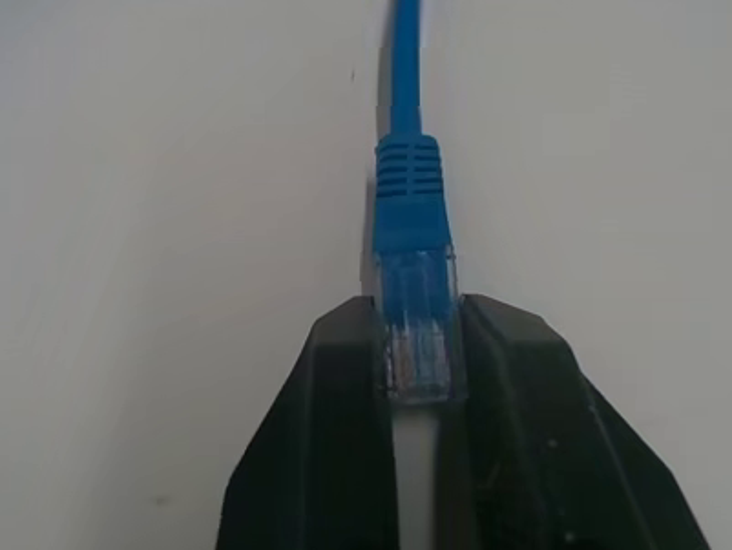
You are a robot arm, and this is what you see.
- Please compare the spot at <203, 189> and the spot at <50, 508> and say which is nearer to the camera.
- Of the spot at <203, 189> and the spot at <50, 508>, the one in front from the camera's view is the spot at <50, 508>.
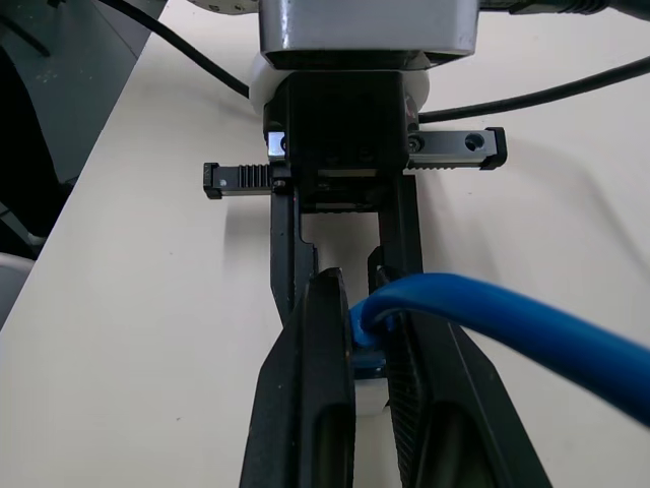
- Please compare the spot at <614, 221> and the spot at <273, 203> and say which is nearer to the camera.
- Of the spot at <614, 221> and the spot at <273, 203>, the one in front from the camera's view is the spot at <273, 203>.
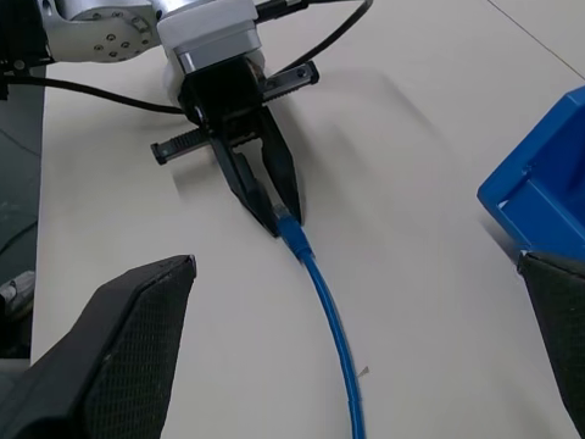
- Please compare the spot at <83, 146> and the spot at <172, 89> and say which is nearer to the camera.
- Of the spot at <83, 146> and the spot at <172, 89>, the one in front from the camera's view is the spot at <172, 89>.
